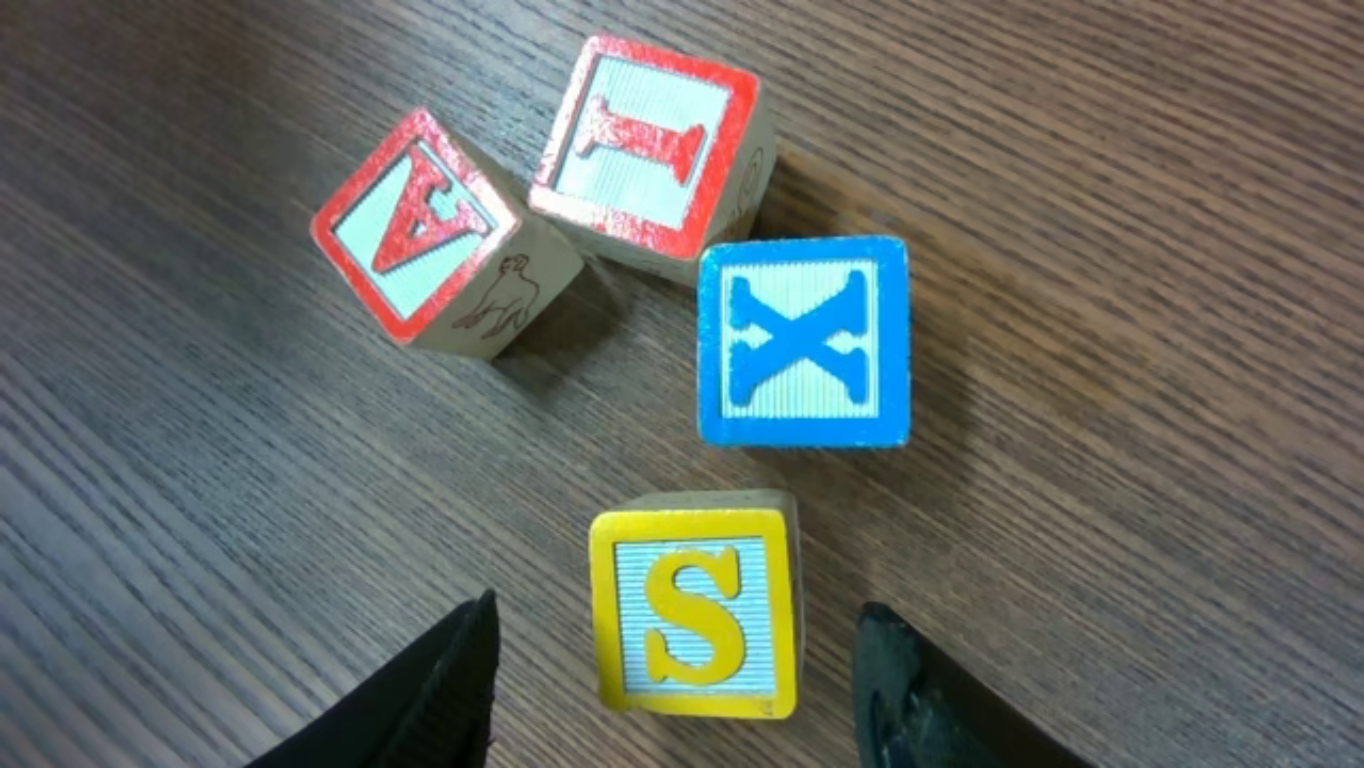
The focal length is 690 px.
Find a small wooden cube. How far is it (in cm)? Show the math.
Position in the image: (697, 619)
Endpoints: (593, 604), (800, 604)
Size in pixels = 800 - 593 = 207 px
Actual size ≈ 3.1 cm
Distance = focal length · actual size / size in pixels = 690 · 3.1 / 207 = 10.3 cm
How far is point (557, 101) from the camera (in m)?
0.143
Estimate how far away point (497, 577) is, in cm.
14.0
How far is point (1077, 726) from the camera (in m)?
0.116
